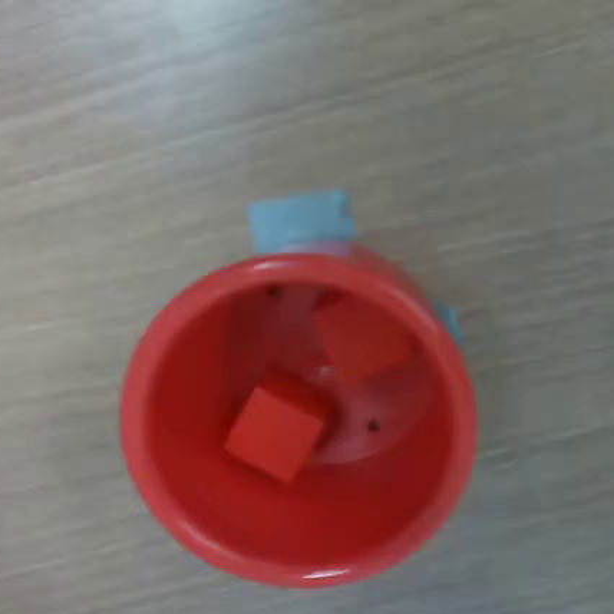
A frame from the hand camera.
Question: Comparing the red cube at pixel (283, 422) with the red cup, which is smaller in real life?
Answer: the red cube

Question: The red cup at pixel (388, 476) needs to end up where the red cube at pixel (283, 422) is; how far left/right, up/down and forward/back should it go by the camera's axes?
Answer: left: 3.3 cm, up: 1.9 cm, back: 0.9 cm

